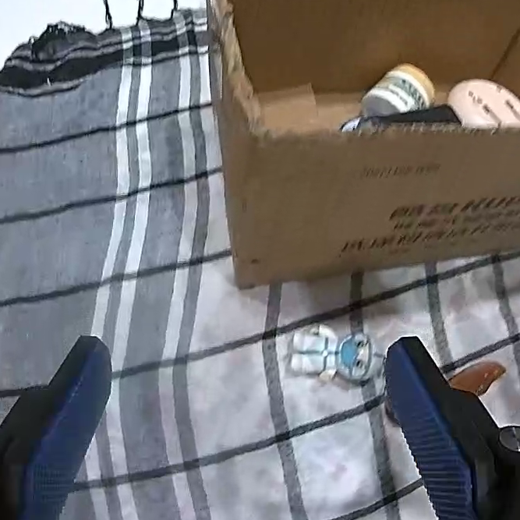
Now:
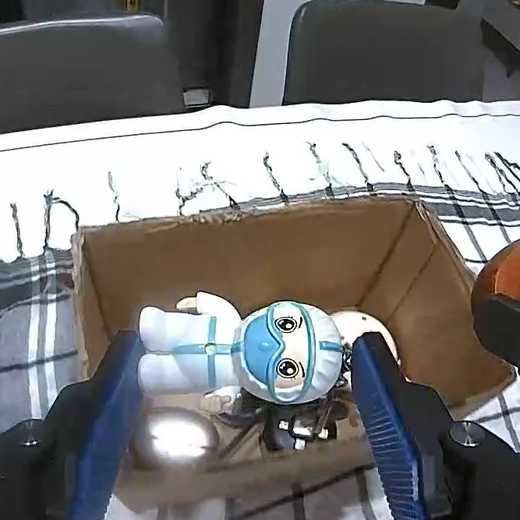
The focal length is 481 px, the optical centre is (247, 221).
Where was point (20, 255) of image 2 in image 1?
[110, 26]
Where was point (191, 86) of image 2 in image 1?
out of view
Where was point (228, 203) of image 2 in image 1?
out of view
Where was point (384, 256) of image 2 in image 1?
[518, 24]
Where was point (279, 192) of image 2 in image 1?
out of view
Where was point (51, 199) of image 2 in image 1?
out of view
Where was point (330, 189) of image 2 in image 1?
out of view
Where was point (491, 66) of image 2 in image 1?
out of view
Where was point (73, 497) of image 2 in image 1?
on the gripper
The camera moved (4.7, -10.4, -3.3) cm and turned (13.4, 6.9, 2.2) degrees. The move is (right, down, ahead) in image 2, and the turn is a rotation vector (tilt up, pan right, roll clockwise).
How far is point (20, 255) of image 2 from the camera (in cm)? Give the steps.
In image 1: (110, 26)
Lens distortion: too large to triangulate
Depth by eye ≈ 42.8 cm
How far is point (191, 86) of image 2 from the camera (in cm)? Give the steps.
In image 1: out of view, so can't triangulate
Depth by eye ≈ 181.6 cm
